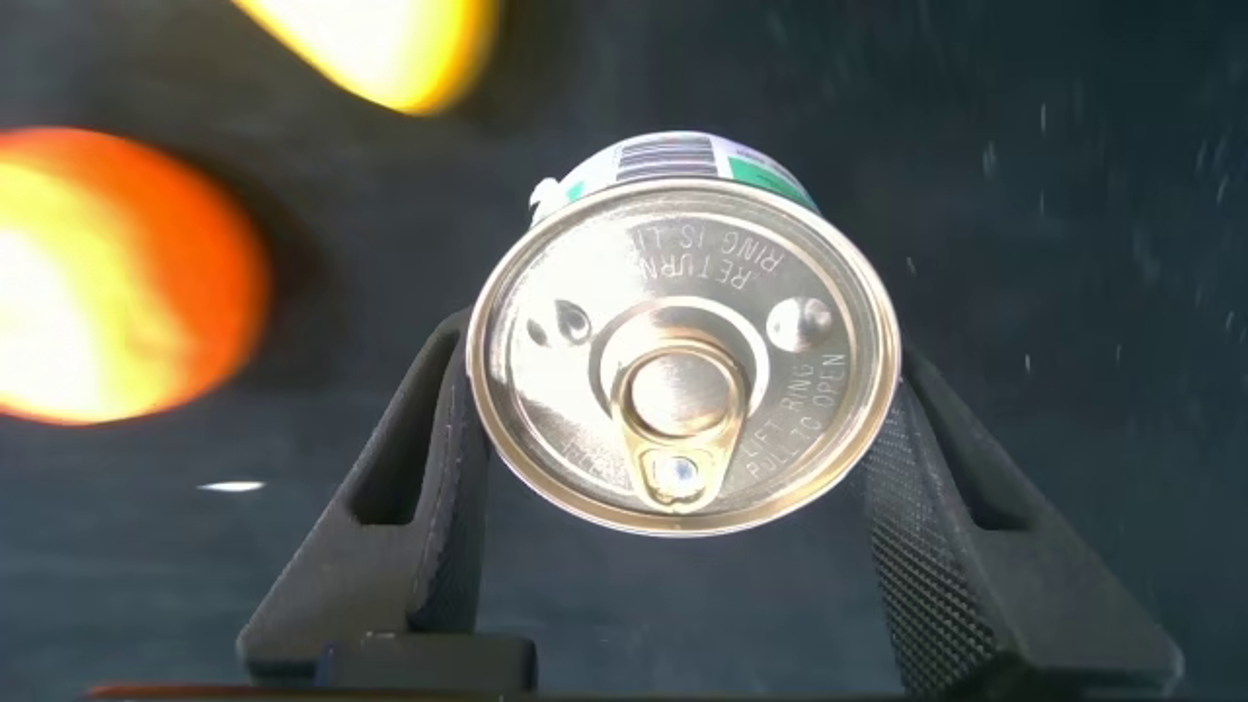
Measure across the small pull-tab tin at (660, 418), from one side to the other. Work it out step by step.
Real size ~ 2.2 cm
Edge pixels: (610, 402), (736, 444)
Apparent size = sqrt((736 - 610)**2 + (444 - 402)**2) = 133 px
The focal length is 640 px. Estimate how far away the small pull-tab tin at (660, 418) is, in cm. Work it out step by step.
Depth = focal length * real size / apparent size = 640 * 2.2 / 133 = 10.6 cm
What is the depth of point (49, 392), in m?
0.154
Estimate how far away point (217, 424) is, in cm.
22.2
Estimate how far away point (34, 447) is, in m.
0.238
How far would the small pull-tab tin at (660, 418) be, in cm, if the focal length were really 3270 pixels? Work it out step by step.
Depth = focal length * real size / apparent size = 3270 * 2.2 / 133 = 54.1 cm
